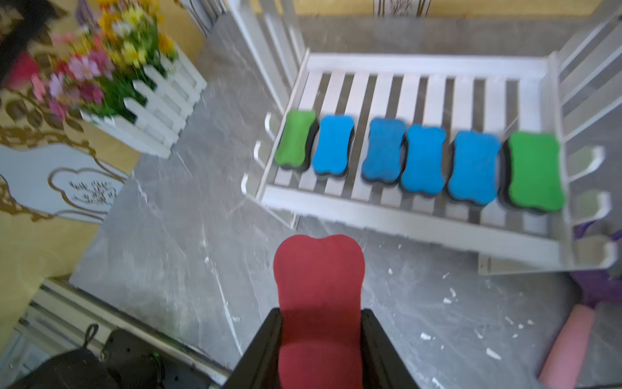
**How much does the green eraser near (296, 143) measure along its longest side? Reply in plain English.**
close to 72 mm

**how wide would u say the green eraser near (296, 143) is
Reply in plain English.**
It measures about 38 mm.

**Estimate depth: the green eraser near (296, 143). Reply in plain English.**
Close to 249 mm.

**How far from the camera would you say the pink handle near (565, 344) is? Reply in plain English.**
The pink handle near (565, 344) sits about 255 mm away.

